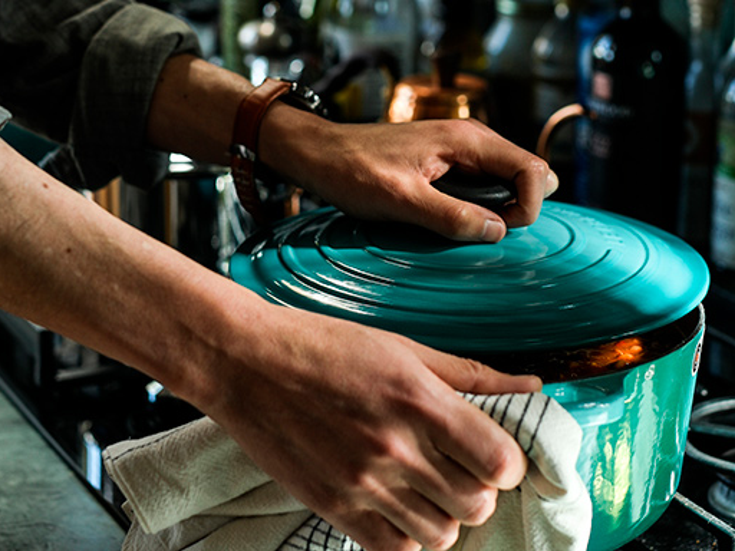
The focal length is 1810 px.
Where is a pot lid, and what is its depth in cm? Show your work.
Location: (480, 279)
Edges: (230, 270), (704, 287)
Span in the image = sqrt((704 - 230)^2 + (287 - 270)^2) = 474 px
Real span: about 27.0 cm
Distance = focal length * real span / span in the image = 1810 * 27.0 / 474 = 103.1 cm
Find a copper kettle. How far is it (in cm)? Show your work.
Location: (439, 93)
Edges: (389, 102), (485, 88)
Span in the image = sqrt((485 - 389)^2 + (102 - 88)^2) = 97 px
Real span: about 8.7 cm
Distance = focal length * real span / span in the image = 1810 * 8.7 / 97 = 162.3 cm
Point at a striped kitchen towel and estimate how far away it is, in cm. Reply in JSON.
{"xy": [528, 524], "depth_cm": 94.1}
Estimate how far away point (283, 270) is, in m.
1.043
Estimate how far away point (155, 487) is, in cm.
97.8
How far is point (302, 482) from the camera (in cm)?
93.7
